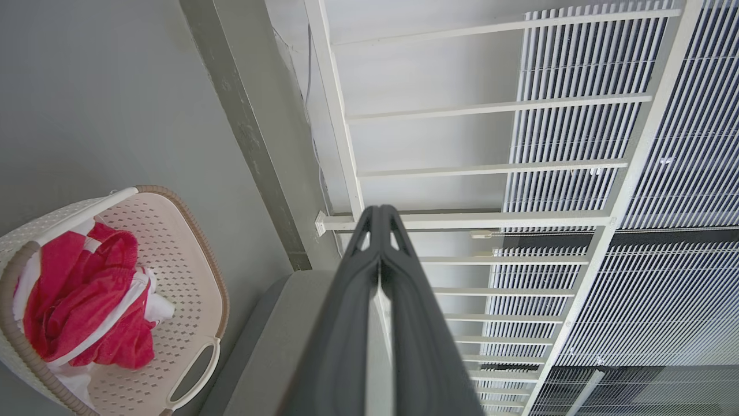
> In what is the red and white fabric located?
The red and white fabric is in the perforated basket.
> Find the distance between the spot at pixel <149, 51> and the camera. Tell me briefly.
Somewhere near 19.5 inches.
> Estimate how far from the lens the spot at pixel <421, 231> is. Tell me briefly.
48.9 inches.
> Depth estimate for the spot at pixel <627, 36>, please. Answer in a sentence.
The camera is 24.4 inches from the spot at pixel <627, 36>.
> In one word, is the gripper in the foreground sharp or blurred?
Blurred
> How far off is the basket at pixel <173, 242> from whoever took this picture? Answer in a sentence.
The camera is 17.0 inches from the basket at pixel <173, 242>.
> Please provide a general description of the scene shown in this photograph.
The photograph shows an indoor space with a grey floor, a pale perforated basket holding red and white fabric, and a white barred frame. Slatted surfaces are visible on the right-hand side. A dark gripper extends into the view from the bottom edge.
